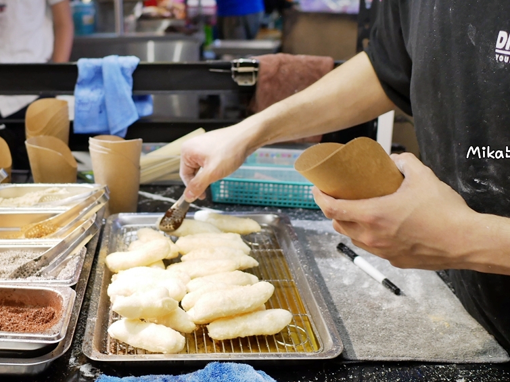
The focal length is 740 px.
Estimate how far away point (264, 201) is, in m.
1.272
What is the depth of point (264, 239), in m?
1.139
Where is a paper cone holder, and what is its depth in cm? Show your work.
Location: (350, 169)
Opposite edges: (295, 163), (402, 176)
Span in pixels = √((402 - 295)² + (176 - 163)²) = 108 px
Actual span ≈ 10.9 cm
Depth = focal length · actual span / span in pixels = 740 · 10.9 / 108 = 74.7 cm
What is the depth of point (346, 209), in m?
0.764
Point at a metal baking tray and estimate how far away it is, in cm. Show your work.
Location: (199, 344)
Opposite edges: (91, 301), (325, 303)
Span in pixels = √((325 - 91)² + (303 - 301)²) = 234 px
Actual span ≈ 28.8 cm
Depth = focal length · actual span / span in pixels = 740 · 28.8 / 234 = 91.1 cm
